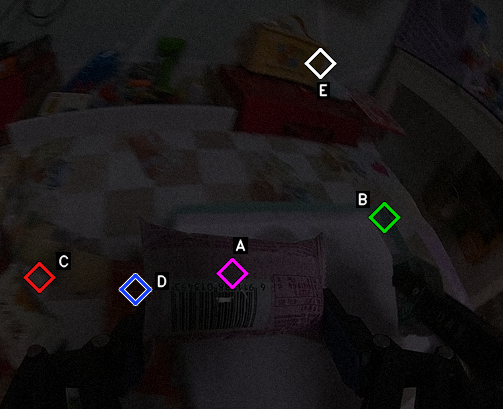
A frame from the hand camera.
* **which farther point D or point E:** point E
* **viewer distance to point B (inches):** 12.9
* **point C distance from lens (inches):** 6.4
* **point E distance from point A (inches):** 26.3
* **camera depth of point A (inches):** 3.5
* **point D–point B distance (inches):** 13.1
